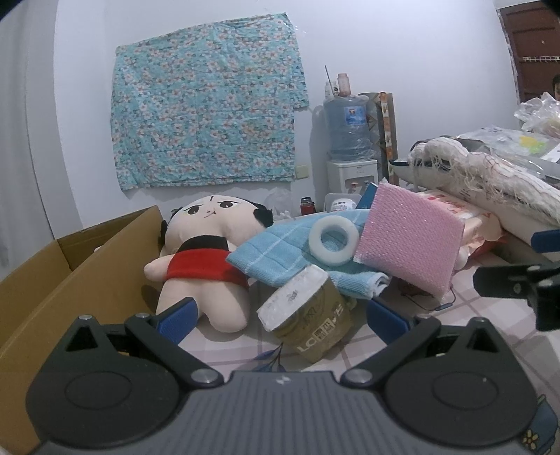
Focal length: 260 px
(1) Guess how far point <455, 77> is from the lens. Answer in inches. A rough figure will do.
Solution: Approximately 52in
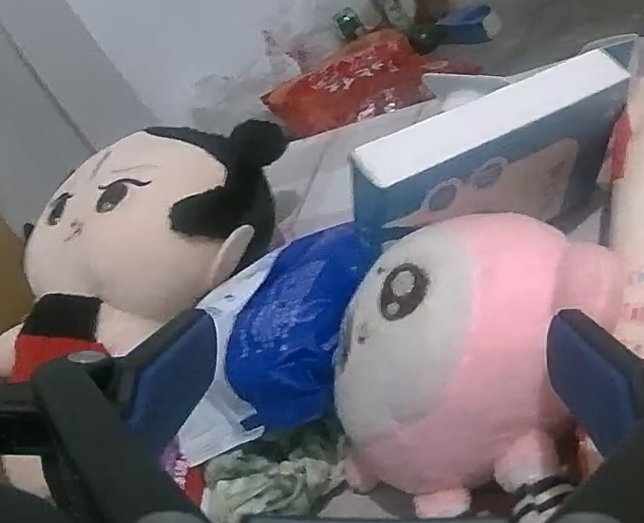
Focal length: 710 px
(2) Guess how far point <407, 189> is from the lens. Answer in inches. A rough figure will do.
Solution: Approximately 9in
